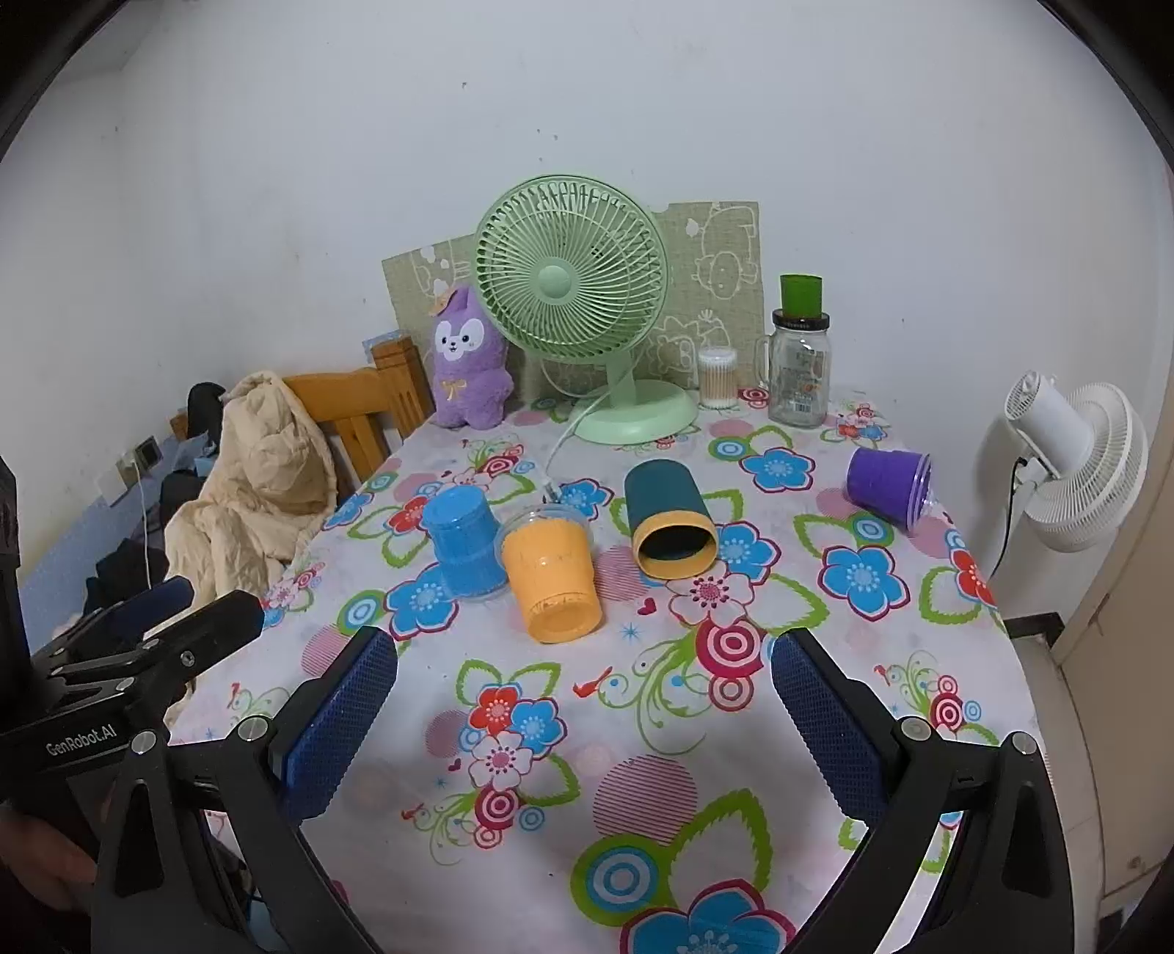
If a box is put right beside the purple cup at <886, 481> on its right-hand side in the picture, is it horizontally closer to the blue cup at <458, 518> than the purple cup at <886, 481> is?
no

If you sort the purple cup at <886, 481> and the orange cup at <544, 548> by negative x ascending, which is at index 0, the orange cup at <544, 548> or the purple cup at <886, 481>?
the purple cup

